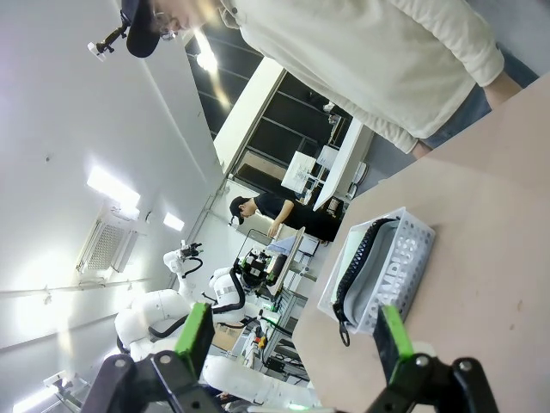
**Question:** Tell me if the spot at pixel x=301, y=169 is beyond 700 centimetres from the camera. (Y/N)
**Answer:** N

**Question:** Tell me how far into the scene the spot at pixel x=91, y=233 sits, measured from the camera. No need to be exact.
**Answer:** 312 centimetres

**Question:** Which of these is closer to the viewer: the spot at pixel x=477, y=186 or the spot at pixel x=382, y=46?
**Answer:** the spot at pixel x=477, y=186

